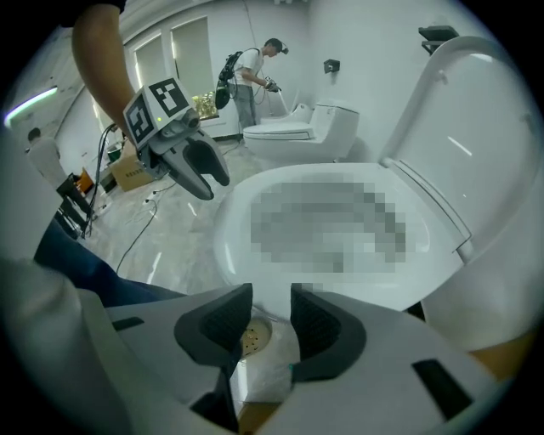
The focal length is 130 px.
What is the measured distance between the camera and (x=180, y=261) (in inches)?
22.38

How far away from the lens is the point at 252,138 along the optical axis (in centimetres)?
71.2

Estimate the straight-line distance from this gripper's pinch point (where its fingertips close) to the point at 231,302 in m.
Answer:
0.037

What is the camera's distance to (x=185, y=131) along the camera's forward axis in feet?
0.483

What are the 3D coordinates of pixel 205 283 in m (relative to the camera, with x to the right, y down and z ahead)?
(-0.306, 0.292, 0.503)

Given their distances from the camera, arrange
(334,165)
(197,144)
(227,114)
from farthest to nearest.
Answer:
1. (227,114)
2. (334,165)
3. (197,144)

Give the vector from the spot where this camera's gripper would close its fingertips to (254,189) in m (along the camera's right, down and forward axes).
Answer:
(-0.028, -0.108, 0.132)

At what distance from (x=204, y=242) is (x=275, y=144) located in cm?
70.4

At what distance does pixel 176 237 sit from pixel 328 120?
1.169 m

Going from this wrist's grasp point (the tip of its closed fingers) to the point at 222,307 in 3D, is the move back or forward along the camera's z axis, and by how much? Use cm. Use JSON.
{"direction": "back", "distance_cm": 3.9}

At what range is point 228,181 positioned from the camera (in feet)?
0.755

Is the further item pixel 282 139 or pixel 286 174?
pixel 282 139

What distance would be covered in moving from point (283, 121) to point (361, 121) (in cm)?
102.0

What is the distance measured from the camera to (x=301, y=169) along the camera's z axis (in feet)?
0.911

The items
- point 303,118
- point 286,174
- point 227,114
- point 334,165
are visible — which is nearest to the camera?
point 286,174

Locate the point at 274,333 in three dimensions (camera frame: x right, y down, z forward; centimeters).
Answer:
(0.8, 43.1, 38.5)

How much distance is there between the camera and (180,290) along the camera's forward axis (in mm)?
468

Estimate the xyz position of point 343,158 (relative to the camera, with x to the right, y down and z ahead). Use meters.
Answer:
(0.485, -0.414, 0.760)

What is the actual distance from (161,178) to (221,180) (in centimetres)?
163.4

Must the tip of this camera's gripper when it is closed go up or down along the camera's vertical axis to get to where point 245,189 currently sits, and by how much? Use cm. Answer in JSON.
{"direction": "up", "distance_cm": 11.1}

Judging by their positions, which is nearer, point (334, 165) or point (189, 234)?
point (334, 165)

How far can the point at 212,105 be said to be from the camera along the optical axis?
1.687 metres

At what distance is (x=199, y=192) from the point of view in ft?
0.575

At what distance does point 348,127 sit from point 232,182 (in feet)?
3.142

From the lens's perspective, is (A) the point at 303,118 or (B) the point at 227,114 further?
(B) the point at 227,114

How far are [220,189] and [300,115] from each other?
1342 mm

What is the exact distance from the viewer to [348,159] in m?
0.935
